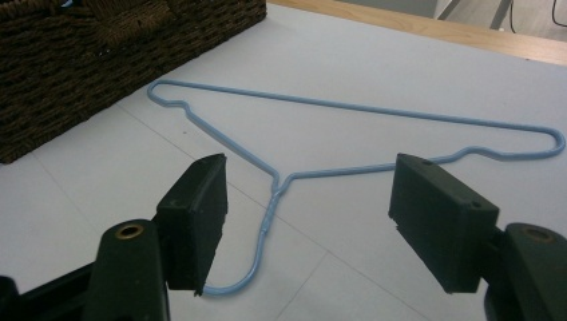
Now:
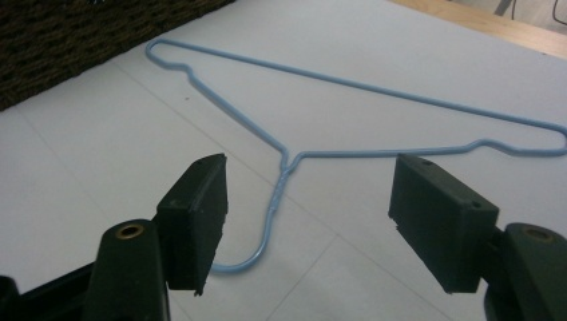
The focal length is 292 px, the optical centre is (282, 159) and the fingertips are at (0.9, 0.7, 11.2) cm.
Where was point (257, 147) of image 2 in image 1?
[249, 173]
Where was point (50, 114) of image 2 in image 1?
[61, 156]
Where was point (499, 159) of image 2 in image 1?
[487, 165]
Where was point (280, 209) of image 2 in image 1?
[271, 230]
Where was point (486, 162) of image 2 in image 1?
[474, 169]
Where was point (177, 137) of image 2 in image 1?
[175, 168]
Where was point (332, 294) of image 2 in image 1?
[324, 311]
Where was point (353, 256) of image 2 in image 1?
[345, 271]
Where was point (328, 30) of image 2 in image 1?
[315, 57]
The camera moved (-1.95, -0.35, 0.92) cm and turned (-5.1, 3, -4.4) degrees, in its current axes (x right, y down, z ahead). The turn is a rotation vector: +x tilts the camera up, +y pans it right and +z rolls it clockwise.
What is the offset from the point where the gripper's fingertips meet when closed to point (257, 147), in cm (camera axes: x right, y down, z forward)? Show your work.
In image 1: (249, 173)
Lens distortion: small
Corrected for the turn = (249, 173) rotated by (5.1, -3, 4.4) degrees = (233, 144)
Disparity in x = 233 - 257 = -24 px
Pixels from centre = 233 - 282 = -49 px
Depth = (focal length * move right - pixels from centre * move ahead) / disparity = (292 * (-1.95) - (-49) * 0.92) / (-24) = (-569.4 - (-45.08)) / (-24) = -524.32 / (-24) = 21.8 cm
Right of the camera = (x - centre x) * depth / focal length = (257 - 282) * 21.8 / 292 = -1.9 cm
Down from the camera = (y - centre y) * depth / focal length = (147 - 159) * 21.8 / 292 = -0.9 cm
From the fingertips = (right, down, depth) - fingertips = (-1.9, -0.9, 21.8) - (0.9, 0.7, 11.2) = (-2.8, -1.6, 10.6) cm
Between the fingers? no
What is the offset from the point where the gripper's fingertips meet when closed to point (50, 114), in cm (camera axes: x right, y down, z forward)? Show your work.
In image 1: (61, 156)
Lens distortion: small
Corrected for the turn = (61, 156) rotated by (5.1, -3, 4.4) degrees = (36, 111)
Disparity in x = 36 - 50 = -14 px
Pixels from centre = 36 - 282 = -246 px
Depth = (focal length * move right - pixels from centre * move ahead) / disparity = (292 * (-1.95) - (-246) * 0.92) / (-14) = (-569.4 - (-226.32)) / (-14) = -343.08 / (-14) = 24.5 cm
Right of the camera: about -19.8 cm
Down from the camera: about -3.9 cm
From the fingertips = (right, down, depth) - fingertips = (-19.8, -3.9, 24.5) - (0.9, 0.7, 11.2) = (-20.7, -4.6, 13.3) cm
Between the fingers? no
